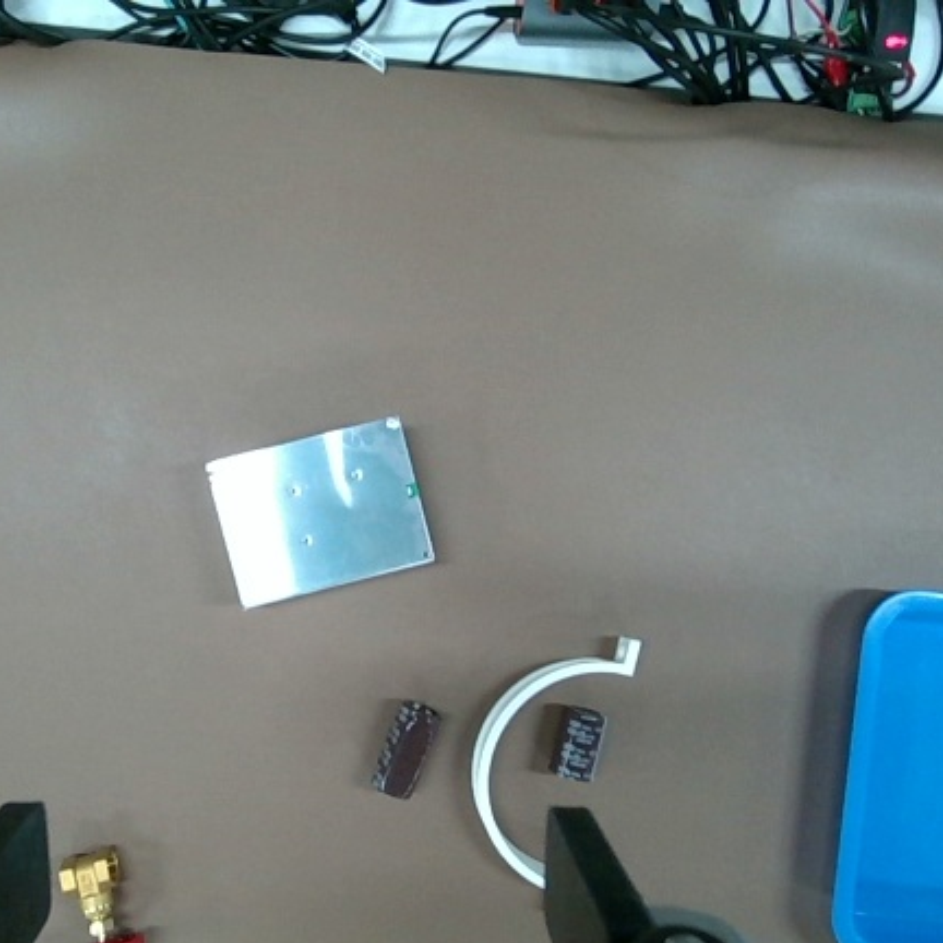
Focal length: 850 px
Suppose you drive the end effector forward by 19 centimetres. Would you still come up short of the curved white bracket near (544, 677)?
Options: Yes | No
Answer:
Yes
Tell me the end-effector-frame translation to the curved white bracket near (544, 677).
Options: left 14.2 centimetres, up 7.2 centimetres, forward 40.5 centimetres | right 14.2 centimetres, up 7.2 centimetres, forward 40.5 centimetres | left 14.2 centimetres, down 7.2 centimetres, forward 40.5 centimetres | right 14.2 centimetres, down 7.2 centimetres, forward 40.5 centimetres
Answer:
right 14.2 centimetres, down 7.2 centimetres, forward 40.5 centimetres
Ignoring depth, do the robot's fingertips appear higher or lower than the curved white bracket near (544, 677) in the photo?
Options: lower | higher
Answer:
lower
